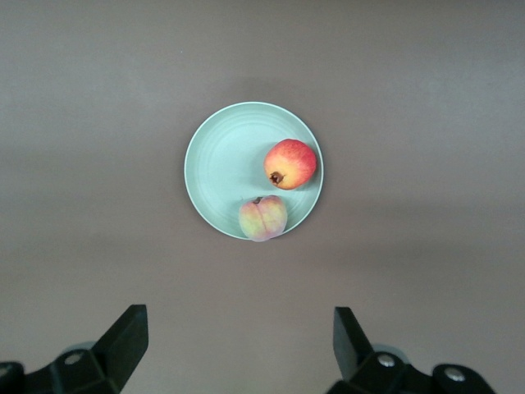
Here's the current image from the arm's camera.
**Question:** To aim the TCP right at the plate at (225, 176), is that up or down in the image?
**Answer:** Up

**Question:** To get my fingers lined up with the plate, which way and how far do I move sideways?
**Answer:** 5.3 centimetres left

**Question:** pointing line of jaws within 2.5 centimetres of the fruit at (263, 217)
**Answer:** Yes

**Question:** After going 90 centimetres forward, am I still short of the plate?
**Answer:** No

